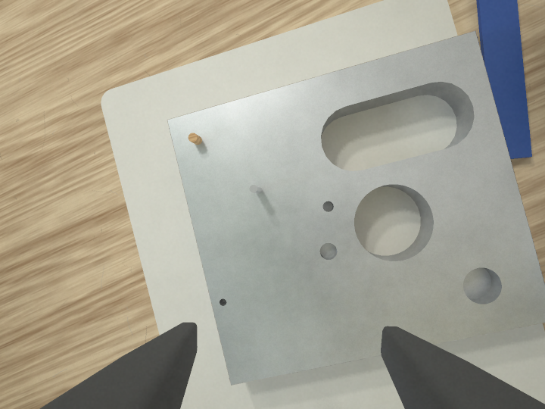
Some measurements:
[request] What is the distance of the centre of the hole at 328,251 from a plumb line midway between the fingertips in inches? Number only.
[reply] 1.1
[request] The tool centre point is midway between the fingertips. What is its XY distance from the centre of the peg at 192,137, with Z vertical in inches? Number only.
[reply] 4.6
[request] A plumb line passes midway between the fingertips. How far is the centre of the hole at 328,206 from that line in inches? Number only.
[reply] 2.1
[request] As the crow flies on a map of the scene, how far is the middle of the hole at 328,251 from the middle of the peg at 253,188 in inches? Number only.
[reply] 2.4
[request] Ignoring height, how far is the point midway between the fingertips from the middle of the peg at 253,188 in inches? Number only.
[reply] 2.6
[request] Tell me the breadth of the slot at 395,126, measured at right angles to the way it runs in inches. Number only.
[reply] 1.7
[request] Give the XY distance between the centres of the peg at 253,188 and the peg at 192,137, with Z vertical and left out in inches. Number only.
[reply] 2.1
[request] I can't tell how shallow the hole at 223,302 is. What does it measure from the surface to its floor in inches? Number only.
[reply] 0.3
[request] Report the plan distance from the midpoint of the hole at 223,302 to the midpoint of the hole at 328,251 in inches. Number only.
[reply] 3.1
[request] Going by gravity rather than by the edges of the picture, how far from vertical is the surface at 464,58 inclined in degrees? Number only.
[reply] 90
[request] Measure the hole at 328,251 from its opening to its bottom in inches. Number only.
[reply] 0.3
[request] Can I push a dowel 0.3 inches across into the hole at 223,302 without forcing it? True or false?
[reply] False
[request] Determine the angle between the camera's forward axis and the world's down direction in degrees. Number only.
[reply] 6
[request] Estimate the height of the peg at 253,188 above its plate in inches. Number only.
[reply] 0.9
